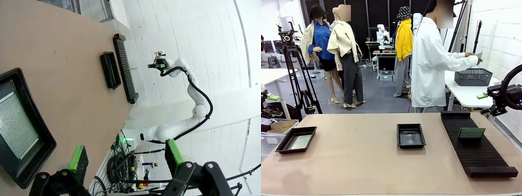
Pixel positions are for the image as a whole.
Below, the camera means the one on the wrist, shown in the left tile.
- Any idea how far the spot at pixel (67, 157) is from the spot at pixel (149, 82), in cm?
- 192.3 cm
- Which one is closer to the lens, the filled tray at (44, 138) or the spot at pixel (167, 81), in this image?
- the filled tray at (44, 138)
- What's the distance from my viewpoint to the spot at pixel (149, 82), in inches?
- 85.7 in
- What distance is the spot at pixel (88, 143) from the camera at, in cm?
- 47.4 cm
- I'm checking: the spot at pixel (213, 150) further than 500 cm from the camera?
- no
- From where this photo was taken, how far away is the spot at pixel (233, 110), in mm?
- 1834 mm
